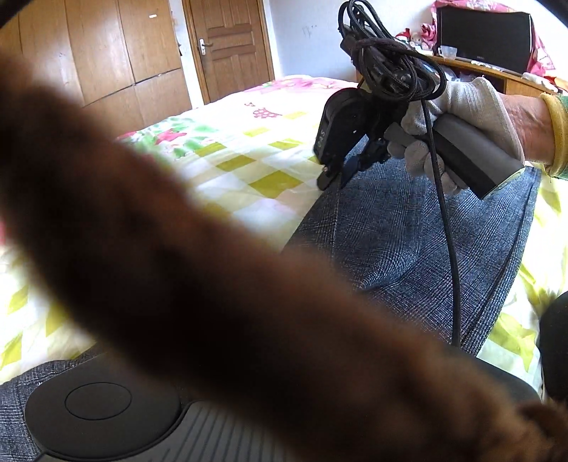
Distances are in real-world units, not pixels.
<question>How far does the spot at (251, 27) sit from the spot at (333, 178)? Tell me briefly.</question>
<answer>Estimated: 2.949 meters.</answer>
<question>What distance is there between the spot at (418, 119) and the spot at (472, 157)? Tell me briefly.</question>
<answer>Best guess: 0.055 meters.</answer>
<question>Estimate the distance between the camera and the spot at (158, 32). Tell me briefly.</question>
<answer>Close to 1.364 meters.</answer>
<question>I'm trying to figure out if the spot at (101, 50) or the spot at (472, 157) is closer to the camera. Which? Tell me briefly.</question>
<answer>The spot at (472, 157).</answer>
